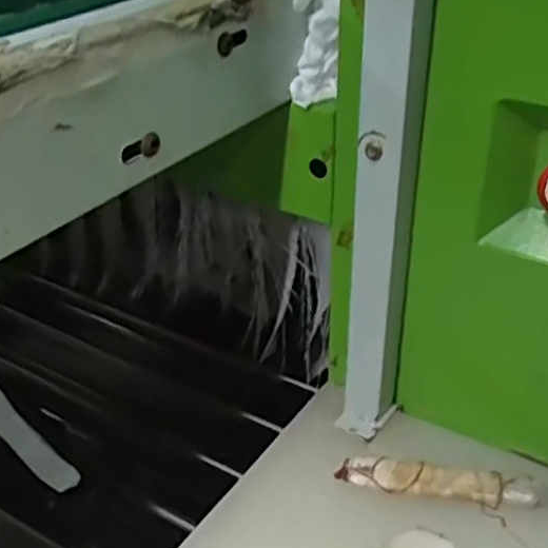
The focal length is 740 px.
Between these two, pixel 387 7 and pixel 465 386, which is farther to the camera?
pixel 465 386

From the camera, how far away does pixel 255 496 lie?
1.725 ft

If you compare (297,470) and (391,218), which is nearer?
(391,218)

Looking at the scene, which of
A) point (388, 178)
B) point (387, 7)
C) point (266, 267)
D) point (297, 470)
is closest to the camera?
point (387, 7)

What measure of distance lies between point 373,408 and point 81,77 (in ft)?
1.130

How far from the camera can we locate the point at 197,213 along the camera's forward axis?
25.54 inches

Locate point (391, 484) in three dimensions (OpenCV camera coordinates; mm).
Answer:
(84, 151, 520)

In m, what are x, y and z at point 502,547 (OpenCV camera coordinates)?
(0.150, 0.180, 0.473)

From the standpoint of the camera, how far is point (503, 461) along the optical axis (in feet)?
1.780

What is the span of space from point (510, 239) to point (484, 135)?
0.072 m

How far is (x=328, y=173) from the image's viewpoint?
0.530m

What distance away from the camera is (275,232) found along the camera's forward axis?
0.612 m

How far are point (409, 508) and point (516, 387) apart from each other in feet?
0.387

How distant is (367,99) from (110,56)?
163 mm

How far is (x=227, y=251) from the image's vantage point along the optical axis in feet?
2.180

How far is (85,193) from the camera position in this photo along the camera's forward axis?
14.95 inches

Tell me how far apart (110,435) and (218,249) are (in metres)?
0.189

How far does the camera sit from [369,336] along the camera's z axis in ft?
1.813

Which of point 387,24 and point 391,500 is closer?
point 387,24

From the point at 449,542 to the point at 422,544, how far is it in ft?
0.060

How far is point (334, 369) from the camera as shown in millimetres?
611

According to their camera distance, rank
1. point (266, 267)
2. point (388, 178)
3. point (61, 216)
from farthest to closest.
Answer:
point (266, 267) → point (388, 178) → point (61, 216)

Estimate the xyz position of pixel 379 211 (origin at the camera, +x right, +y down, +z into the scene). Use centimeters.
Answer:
(7.0, -4.1, 48.9)
